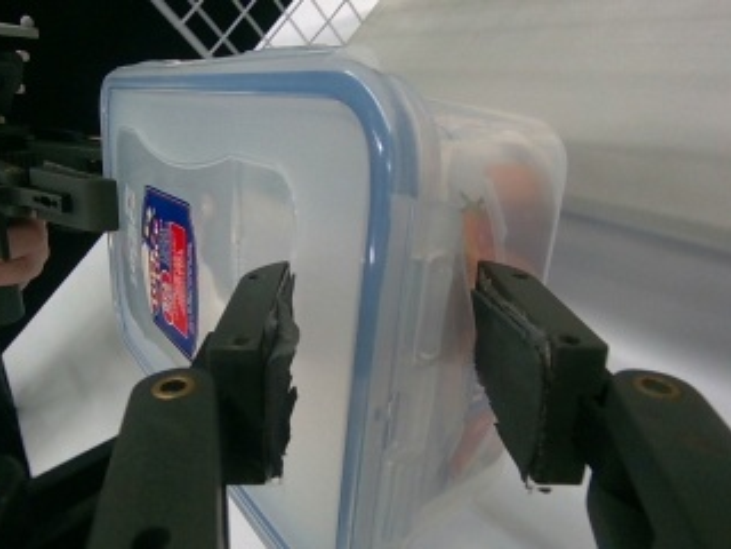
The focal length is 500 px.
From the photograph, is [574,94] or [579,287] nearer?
[579,287]

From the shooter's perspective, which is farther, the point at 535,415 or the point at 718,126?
the point at 718,126

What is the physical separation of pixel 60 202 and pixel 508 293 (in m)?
0.198

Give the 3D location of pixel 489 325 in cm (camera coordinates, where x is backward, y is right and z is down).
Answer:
(-9.0, 2.2, 0.9)

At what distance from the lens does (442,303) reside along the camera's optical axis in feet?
0.299

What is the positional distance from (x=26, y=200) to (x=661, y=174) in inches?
10.33

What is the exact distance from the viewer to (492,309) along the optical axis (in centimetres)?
8.9

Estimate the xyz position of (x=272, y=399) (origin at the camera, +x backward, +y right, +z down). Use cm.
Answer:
(-7.3, -1.4, 1.9)

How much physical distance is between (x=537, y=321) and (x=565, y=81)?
0.210m

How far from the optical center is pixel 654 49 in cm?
22.7

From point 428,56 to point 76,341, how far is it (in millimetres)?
356

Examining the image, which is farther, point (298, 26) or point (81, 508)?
point (298, 26)

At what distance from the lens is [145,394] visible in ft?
0.208

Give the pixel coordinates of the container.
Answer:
[236, 138]

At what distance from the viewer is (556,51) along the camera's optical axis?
259 millimetres

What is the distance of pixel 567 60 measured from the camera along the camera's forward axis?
0.828 ft

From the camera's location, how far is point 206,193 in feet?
0.556

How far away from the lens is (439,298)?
0.090m
